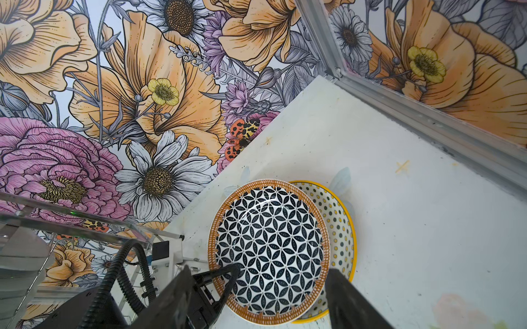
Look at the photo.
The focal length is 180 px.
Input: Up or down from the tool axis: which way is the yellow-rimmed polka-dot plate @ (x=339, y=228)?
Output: Down
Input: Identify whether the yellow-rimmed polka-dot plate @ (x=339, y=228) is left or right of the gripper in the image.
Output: Right
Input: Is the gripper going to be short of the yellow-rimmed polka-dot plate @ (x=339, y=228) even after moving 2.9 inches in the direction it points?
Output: Yes
